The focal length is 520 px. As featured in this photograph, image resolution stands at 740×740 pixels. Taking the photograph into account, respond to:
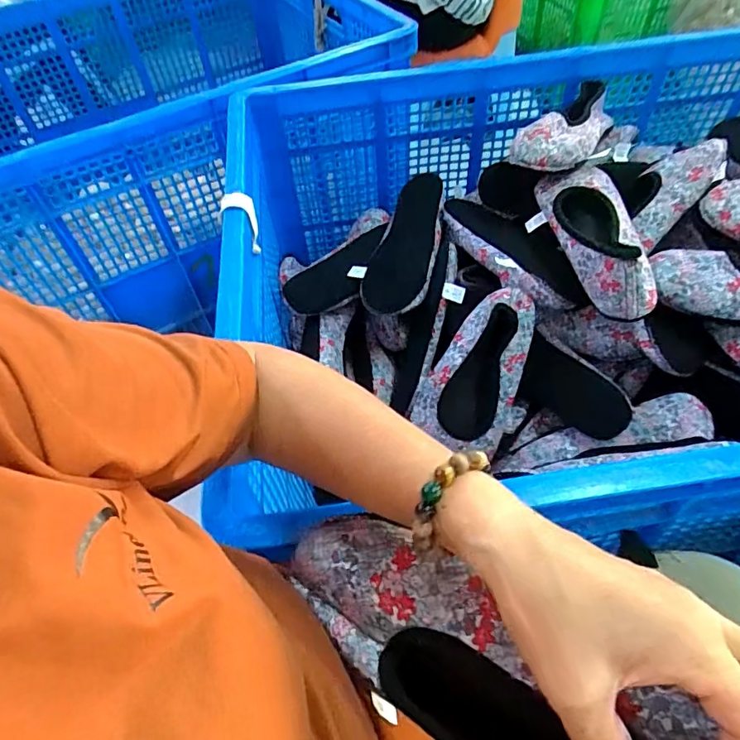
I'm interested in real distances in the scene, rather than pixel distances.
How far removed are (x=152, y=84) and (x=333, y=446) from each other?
139.1cm

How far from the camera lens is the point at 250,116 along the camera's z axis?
76.0 centimetres

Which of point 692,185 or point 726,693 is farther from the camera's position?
point 692,185

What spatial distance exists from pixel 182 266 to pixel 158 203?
13.1cm

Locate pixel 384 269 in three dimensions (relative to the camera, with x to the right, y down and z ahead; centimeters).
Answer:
(2.1, -14.8, 76.5)

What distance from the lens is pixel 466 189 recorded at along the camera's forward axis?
2.967ft

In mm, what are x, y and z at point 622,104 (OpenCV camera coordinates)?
(409, -429, 844)

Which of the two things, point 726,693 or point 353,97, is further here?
point 353,97

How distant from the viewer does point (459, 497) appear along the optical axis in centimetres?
24.1

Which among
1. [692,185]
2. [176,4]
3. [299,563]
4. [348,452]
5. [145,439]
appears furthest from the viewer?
[176,4]

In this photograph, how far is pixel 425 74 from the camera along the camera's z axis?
0.76 m

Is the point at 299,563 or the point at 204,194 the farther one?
the point at 204,194

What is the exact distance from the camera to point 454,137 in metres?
0.83

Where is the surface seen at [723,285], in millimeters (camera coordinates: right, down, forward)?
(389, -94, 575)

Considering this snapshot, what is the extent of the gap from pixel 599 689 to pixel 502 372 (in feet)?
1.43

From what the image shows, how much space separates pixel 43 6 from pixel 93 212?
682 mm

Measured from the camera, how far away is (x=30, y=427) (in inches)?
7.01

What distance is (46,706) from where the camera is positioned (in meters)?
0.16

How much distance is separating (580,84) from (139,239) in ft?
2.47

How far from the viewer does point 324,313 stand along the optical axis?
756 mm

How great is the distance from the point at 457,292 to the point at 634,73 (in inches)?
19.01

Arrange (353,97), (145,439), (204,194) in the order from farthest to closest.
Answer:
(204,194), (353,97), (145,439)

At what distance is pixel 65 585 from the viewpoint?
16.2 cm
